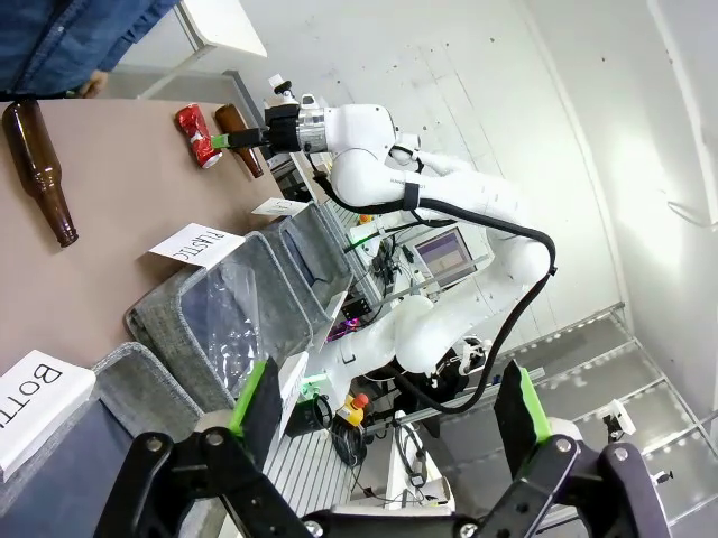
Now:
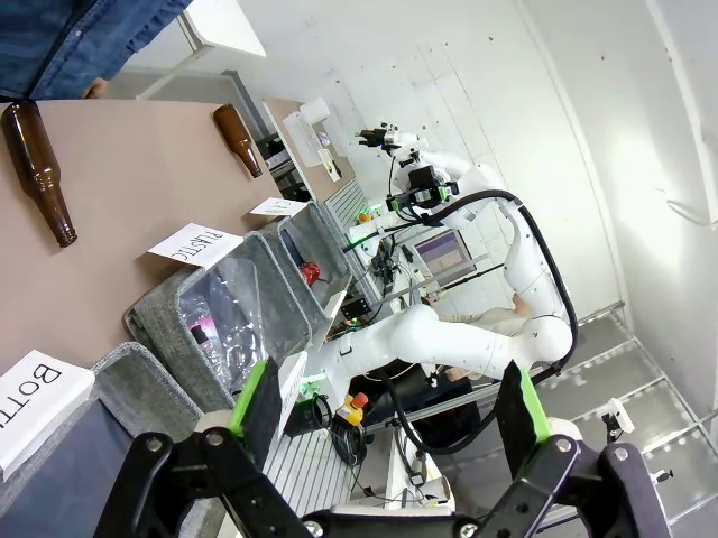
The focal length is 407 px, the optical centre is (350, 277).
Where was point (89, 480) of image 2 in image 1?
[89, 480]
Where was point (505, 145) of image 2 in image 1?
[506, 145]
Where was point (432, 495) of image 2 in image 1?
[432, 496]
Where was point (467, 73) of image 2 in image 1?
[468, 73]
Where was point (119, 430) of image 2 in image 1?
[120, 430]
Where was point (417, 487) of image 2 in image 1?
[418, 487]
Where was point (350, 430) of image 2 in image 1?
[350, 431]
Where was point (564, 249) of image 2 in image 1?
[565, 250]
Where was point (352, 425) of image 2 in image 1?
[353, 425]
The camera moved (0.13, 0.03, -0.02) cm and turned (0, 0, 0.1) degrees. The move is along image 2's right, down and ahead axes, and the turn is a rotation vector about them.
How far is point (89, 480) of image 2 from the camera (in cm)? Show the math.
In image 1: (89, 480)
Lens distortion: too large to triangulate
Depth by eye: about 30.1 cm
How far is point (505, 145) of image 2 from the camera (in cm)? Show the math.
In image 1: (506, 145)
Lens distortion: too large to triangulate
Depth by eye: about 267.5 cm
